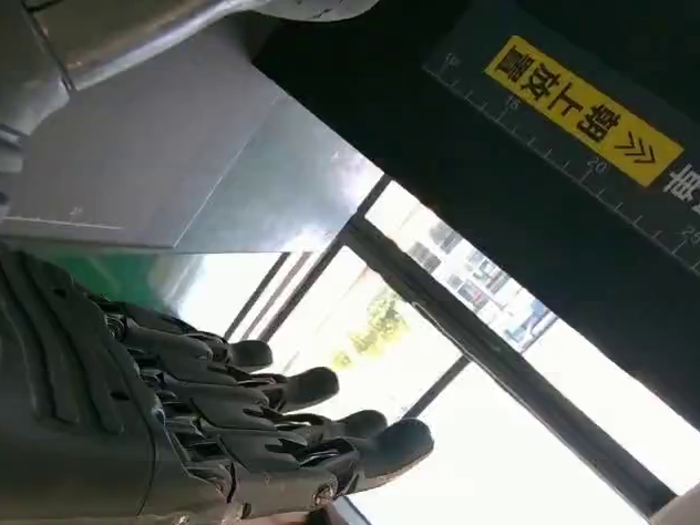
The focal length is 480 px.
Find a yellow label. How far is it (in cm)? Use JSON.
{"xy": [565, 99], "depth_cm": 19.1}
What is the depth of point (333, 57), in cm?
23.0
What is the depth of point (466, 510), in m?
2.633
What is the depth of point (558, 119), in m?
0.192
